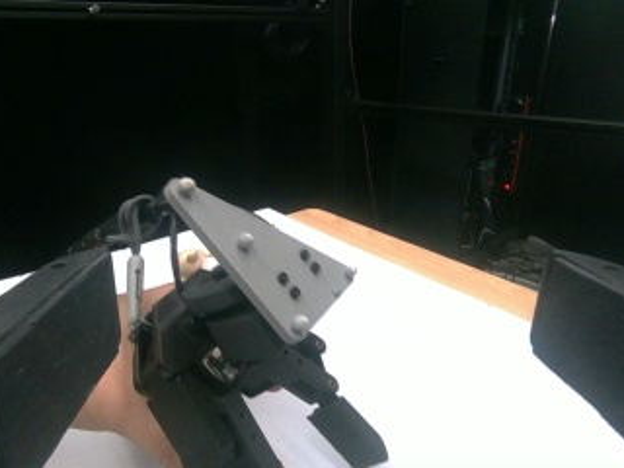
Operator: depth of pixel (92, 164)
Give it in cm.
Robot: About 97.2cm.
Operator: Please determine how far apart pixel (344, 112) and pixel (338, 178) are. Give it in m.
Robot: Close to 0.231m.
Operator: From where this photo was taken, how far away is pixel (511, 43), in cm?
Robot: Pixel (511, 43) sits about 191.5cm away.
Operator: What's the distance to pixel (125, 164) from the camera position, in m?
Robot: Close to 1.030m.
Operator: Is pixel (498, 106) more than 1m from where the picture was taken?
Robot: Yes.
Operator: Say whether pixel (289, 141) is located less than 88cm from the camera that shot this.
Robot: No.
